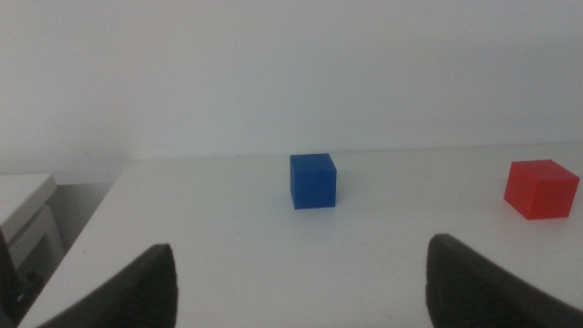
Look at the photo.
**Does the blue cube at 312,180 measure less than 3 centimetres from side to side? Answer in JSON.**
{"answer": false}

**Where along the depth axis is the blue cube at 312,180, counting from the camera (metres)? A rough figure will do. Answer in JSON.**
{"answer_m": 0.49}

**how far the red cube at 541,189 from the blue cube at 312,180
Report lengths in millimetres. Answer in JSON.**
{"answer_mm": 251}

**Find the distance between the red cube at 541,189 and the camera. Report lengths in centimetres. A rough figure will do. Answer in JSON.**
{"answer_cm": 45}

